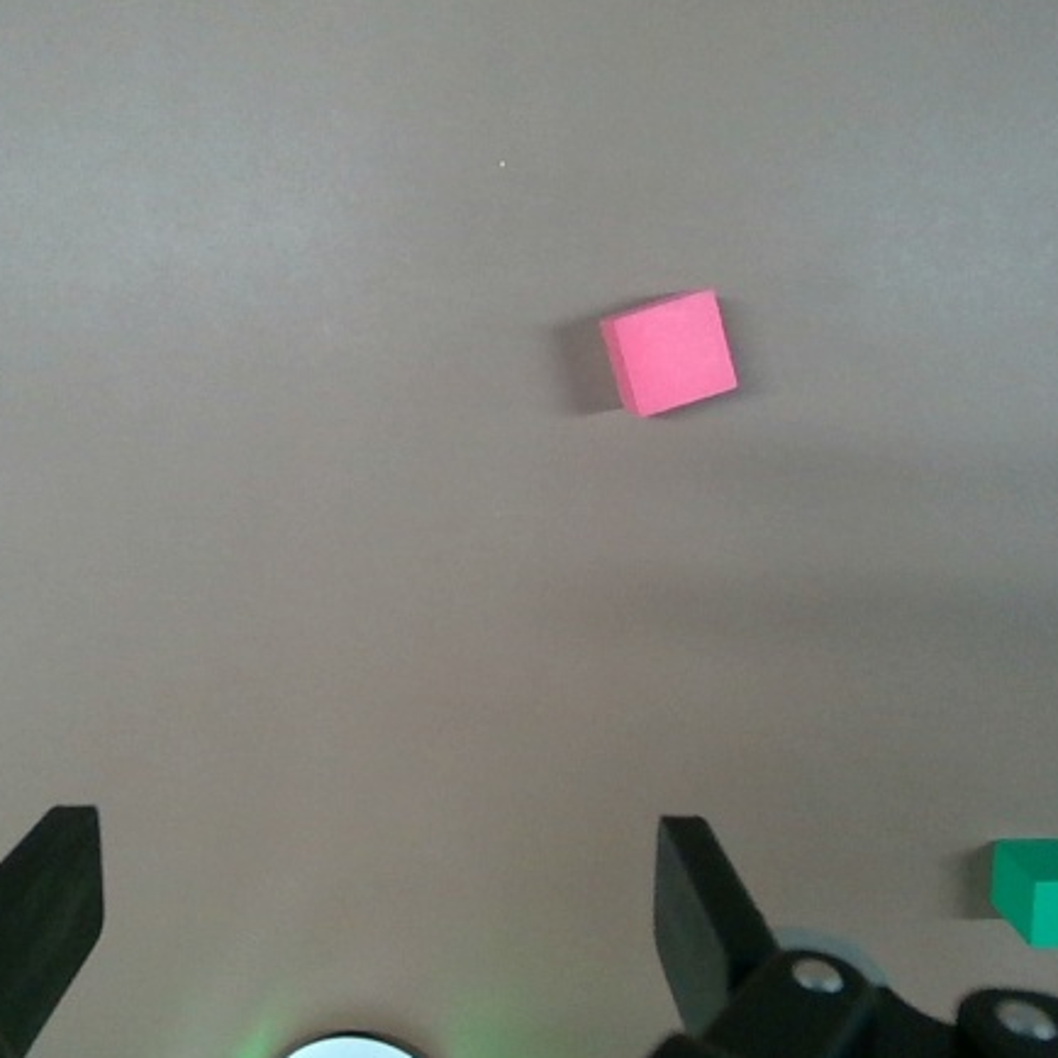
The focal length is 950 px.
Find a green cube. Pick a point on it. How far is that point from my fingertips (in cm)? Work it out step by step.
Where the fingertips would meet: pixel (379, 867), depth ≈ 16.4 cm
Green cube: pixel (1051, 891), depth ≈ 61.6 cm
Ahead = object depth - fingertip depth = 61.6 - 16.4 = 45.2 cm
Right of the fingertips ≈ 41.3 cm
Down from the fingertips ≈ 18.8 cm
Distance = √(ahead² + right² + down²) = √(45.2² + 41.3² + 18.8²) = 64.0 cm
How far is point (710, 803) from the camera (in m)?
0.663
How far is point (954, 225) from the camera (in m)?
0.578
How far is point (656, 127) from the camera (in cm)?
57.4
